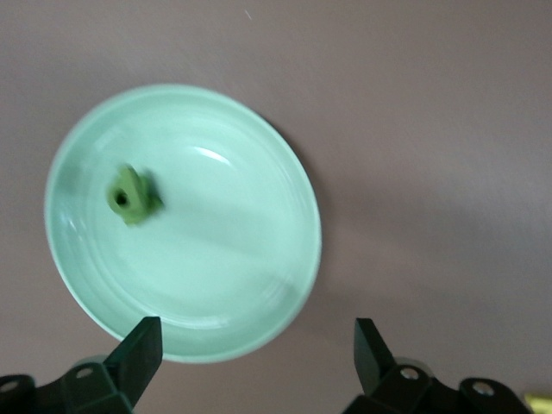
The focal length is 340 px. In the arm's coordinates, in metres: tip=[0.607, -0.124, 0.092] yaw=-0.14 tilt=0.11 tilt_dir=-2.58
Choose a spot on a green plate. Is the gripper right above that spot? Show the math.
Green plate: at (285, 276)
Where the gripper would land: (275, 273)
Offset right in the picture ≈ 0.008 m
Offset up in the picture ≈ 0.000 m
Picture right, in the arm's axes = (cos(yaw), sin(yaw)) = (cos(-0.14), sin(-0.14)) = (0.990, -0.140)
Picture up, in the arm's axes = (-sin(yaw), cos(yaw)) = (0.140, 0.990)
Move = offset right × picture right + offset up × picture up = 0.008 × (0.990, -0.140) + 0.000 × (0.140, 0.990) = (0.008, -0.001) m
Goal = tip + move = (0.607, -0.124) + (0.008, -0.001) = (0.615, -0.125) m
Distance to move = √(0.008² + (-0.001)²) = 0.008 m
Lined up (within 0.02 m)? 0.008 < 0.02, so yes
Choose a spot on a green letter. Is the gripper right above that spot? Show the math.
Green letter: at (129, 195)
Where the gripper would land: (275, 273)
Offset right in the picture ≈ -0.097 m
Offset up in the picture ≈ 0.063 m
Picture right, in the arm's axes = (cos(yaw), sin(yaw)) = (cos(-0.14), sin(-0.14)) = (0.990, -0.140)
Picture up, in the arm's axes = (-sin(yaw), cos(yaw)) = (0.140, 0.990)
Move = offset right × picture right + offset up × picture up = -0.097 × (0.990, -0.140) + 0.063 × (0.140, 0.990) = (-0.087, 0.076) m
Goal = tip + move = (0.607, -0.124) + (-0.087, 0.076) = (0.520, -0.048) m
Distance to move = √((-0.087)² + 0.076²) = 0.116 m
Lined up (within 0.02 m)? 0.116 ≥ 0.02, so no
